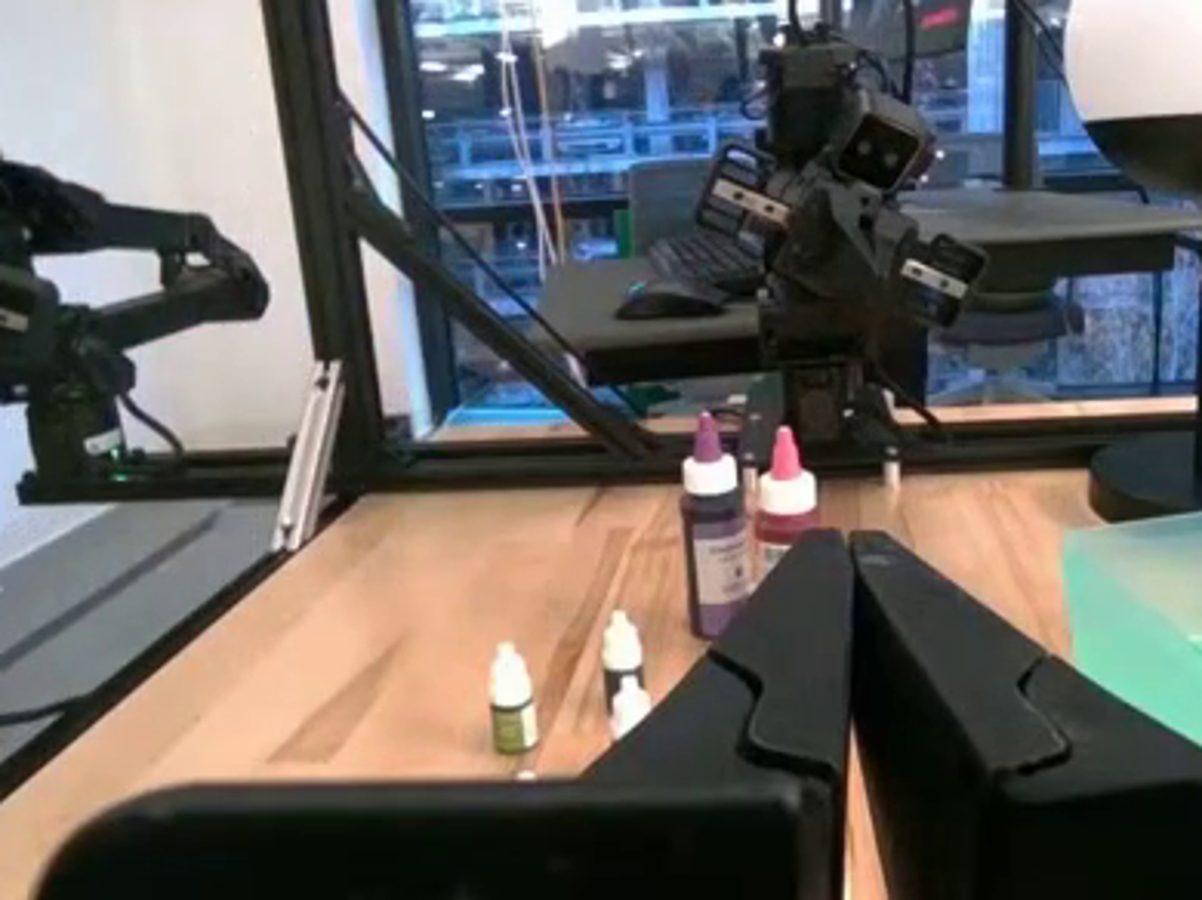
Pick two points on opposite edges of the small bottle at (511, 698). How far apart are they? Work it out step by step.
Physical size: about 4.7 cm
Opposite edges: (504, 642), (518, 752)
Size in pixels = sqrt((518 - 504)^2 + (752 - 642)^2) = 111 px
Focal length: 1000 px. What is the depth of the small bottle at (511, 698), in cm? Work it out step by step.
Distance from the camera = focal length * physical size / size in pixels = 1000 * 4.7 / 111 = 42.3 cm
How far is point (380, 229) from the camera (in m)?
0.743
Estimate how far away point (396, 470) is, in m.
0.785
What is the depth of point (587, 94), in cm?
368.6
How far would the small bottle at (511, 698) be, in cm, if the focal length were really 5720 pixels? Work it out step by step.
Distance from the camera = focal length * physical size / size in pixels = 5720 * 4.7 / 111 = 242.2 cm
